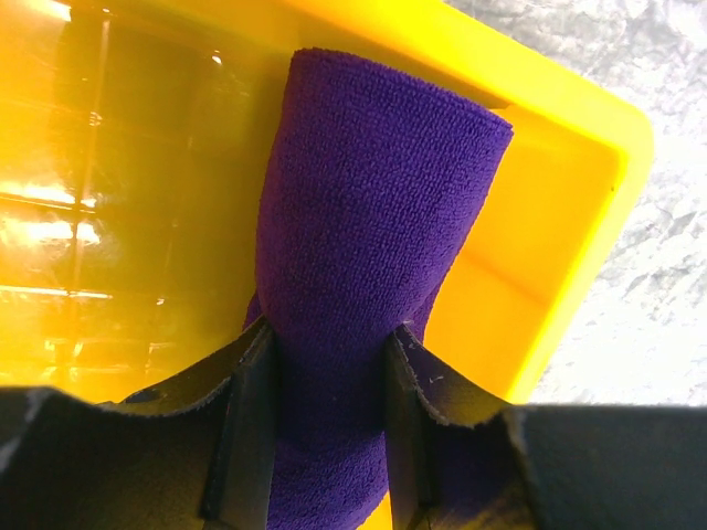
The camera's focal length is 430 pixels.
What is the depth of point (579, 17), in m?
0.169
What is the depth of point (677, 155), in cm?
22.8
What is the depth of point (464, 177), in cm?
10.5
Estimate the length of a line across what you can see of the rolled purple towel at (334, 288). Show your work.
Real span ≈ 10.6 cm
Endpoints: (276, 456), (409, 76)
Span in the image = √((409 − 276)² + (456 − 76)²) = 403 px
